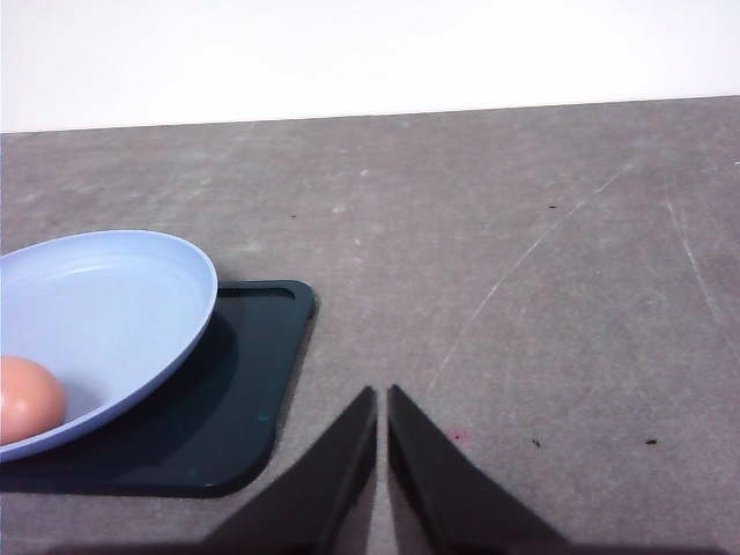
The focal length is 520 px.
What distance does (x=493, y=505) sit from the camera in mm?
73

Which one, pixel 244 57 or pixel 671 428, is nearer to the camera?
pixel 671 428

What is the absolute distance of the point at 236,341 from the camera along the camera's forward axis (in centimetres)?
32.3

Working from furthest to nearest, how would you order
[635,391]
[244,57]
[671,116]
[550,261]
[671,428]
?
[244,57]
[671,116]
[550,261]
[635,391]
[671,428]

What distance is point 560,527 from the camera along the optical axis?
0.706 ft

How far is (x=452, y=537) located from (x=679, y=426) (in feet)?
0.77

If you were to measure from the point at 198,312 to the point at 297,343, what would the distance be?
69 mm

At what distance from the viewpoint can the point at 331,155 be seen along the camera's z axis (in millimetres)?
588

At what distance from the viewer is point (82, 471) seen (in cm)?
25.0

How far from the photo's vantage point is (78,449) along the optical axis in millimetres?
263

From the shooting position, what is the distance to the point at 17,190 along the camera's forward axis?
0.57 m

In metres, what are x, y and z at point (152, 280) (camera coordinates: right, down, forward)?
(-0.160, 0.003, 0.367)

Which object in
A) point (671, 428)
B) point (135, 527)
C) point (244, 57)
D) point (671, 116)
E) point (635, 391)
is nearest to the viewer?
point (135, 527)

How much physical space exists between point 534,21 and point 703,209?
0.33m

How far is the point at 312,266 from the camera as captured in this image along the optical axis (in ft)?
1.30

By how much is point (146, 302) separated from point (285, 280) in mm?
92

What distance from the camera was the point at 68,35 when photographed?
26.16 inches

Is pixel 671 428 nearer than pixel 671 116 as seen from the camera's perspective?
Yes

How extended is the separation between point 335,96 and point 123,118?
0.30 metres

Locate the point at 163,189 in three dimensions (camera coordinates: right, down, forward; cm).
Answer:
(-22.3, -9.0, 54.1)

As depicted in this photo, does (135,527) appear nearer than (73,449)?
Yes

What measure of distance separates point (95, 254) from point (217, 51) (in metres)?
0.39

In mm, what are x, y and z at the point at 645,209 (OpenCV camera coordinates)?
(218, -54, 431)
